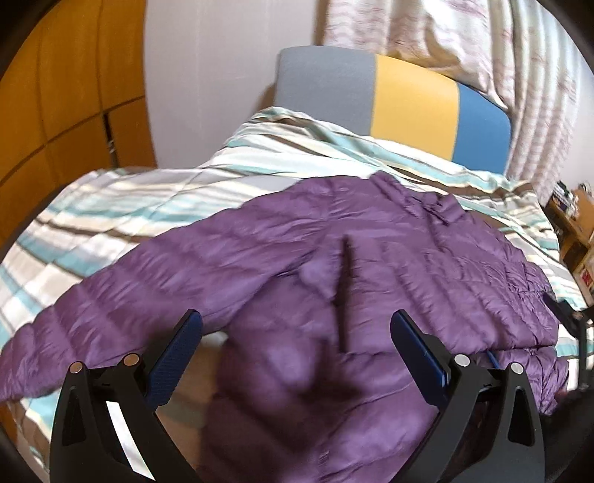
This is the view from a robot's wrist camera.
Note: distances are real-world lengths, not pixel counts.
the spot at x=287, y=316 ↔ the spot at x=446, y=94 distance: 41.0in
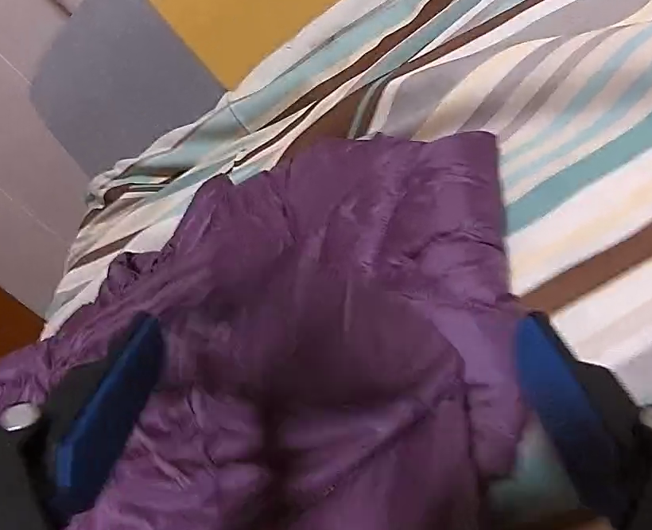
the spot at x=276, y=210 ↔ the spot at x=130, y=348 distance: 8.8in
